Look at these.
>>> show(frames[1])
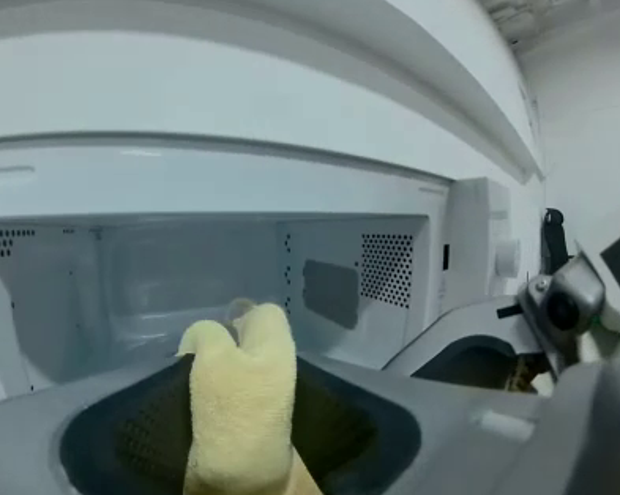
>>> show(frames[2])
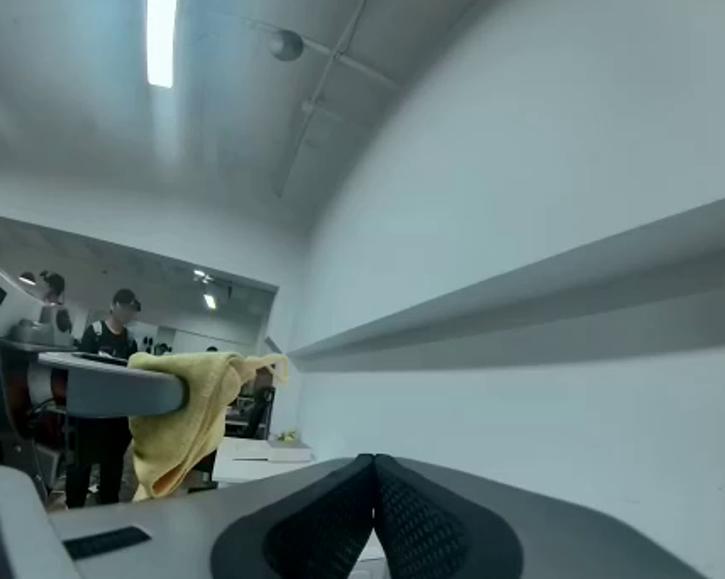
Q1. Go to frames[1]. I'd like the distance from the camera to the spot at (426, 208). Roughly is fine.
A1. 7 inches

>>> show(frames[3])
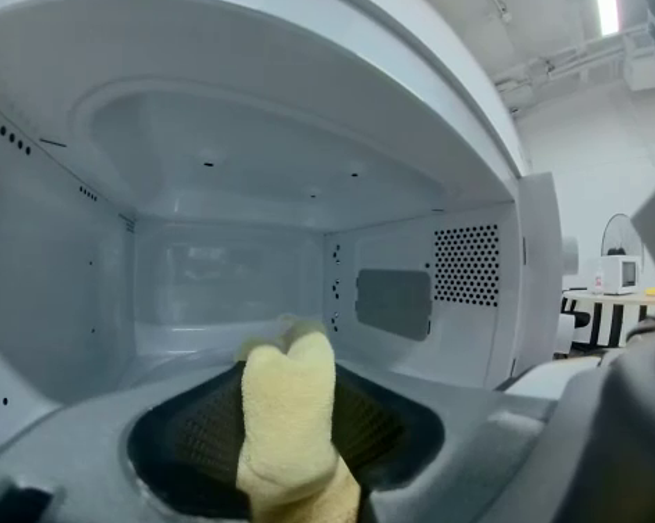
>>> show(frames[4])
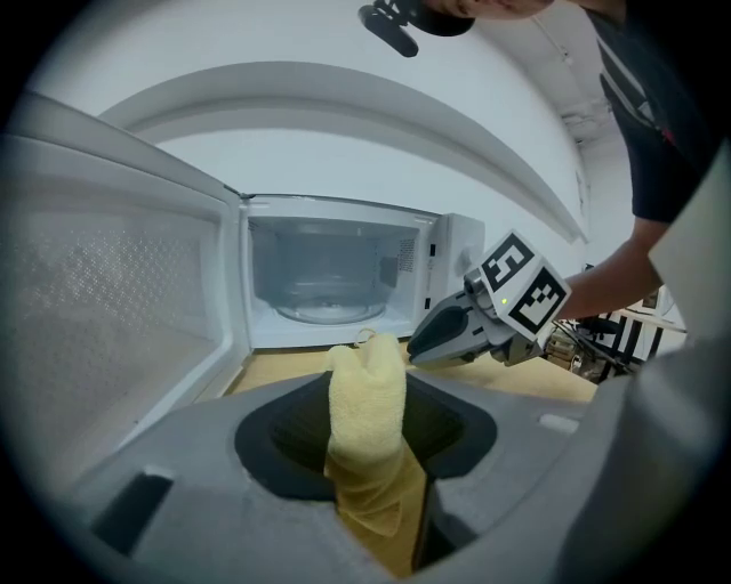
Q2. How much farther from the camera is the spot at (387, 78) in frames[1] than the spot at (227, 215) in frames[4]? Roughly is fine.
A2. 19 inches

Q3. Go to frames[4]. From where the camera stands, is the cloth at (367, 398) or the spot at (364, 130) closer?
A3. the cloth at (367, 398)

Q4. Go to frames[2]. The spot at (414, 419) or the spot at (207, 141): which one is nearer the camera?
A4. the spot at (414, 419)

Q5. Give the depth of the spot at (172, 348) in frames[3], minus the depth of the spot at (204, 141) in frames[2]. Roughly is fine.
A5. -76 inches

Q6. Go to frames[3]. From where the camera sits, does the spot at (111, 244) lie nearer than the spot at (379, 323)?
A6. yes

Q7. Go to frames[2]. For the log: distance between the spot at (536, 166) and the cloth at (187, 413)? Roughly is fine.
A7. 25 inches

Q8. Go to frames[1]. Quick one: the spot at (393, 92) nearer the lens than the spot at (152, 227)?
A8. no

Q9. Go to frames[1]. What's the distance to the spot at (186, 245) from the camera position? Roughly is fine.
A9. 13 inches

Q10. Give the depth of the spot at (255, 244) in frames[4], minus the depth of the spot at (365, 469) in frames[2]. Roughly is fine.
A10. 7 inches

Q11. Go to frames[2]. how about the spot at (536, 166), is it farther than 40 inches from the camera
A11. no

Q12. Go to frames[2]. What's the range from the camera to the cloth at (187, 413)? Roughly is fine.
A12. 5 inches

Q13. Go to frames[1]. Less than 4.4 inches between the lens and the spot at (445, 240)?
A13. no

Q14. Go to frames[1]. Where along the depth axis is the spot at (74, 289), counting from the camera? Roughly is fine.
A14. 7 inches

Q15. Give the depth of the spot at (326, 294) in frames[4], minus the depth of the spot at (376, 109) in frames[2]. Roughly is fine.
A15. -47 inches

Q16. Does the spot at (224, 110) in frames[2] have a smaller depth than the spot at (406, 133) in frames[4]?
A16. no

